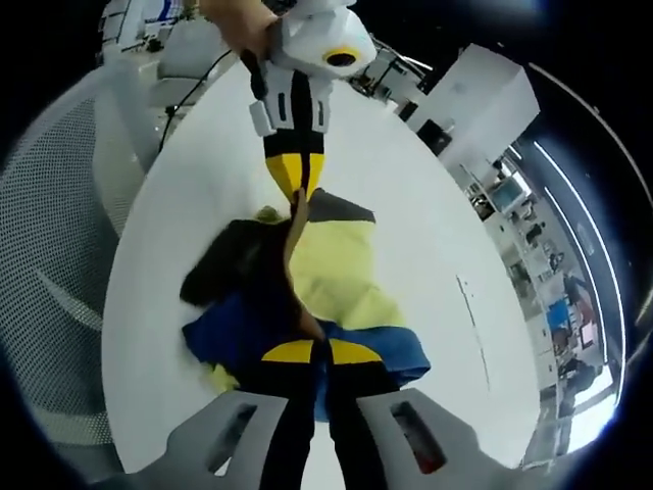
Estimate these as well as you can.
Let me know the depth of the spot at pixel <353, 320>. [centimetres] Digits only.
14.9
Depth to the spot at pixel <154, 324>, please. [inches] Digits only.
5.3
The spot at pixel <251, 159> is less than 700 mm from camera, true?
yes
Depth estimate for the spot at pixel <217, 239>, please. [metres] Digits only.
0.199
